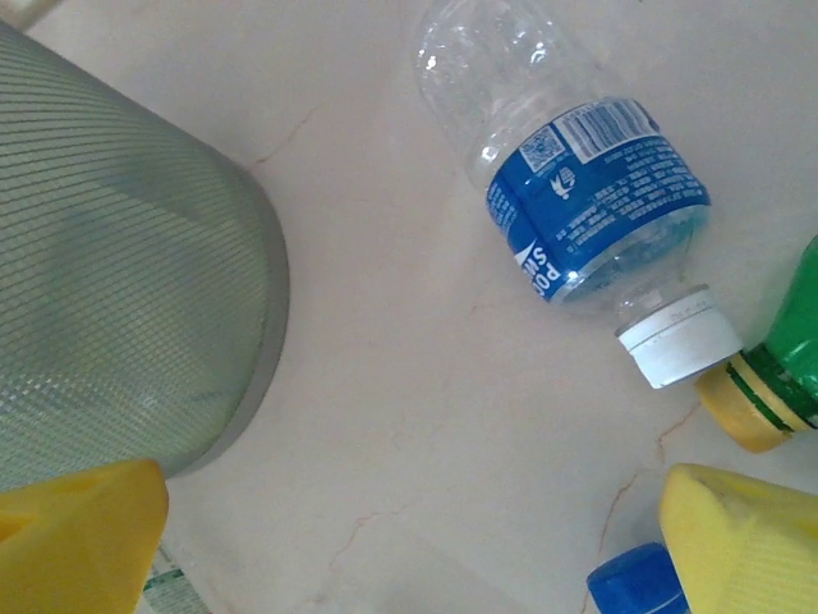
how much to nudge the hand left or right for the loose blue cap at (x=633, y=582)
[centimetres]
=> 7.0 centimetres to the right.
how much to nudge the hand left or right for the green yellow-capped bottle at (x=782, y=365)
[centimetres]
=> 11.4 centimetres to the right.
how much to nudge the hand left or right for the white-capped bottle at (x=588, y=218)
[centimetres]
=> 5.3 centimetres to the right.
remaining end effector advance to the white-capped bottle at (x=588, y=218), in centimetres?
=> Roughly 7.9 centimetres.
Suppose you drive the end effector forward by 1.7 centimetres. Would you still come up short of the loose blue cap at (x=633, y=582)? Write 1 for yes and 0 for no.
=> 1
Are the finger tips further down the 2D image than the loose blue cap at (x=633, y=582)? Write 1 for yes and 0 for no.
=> 0.
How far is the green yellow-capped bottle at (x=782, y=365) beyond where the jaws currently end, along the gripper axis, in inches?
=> Roughly 2.4 inches.
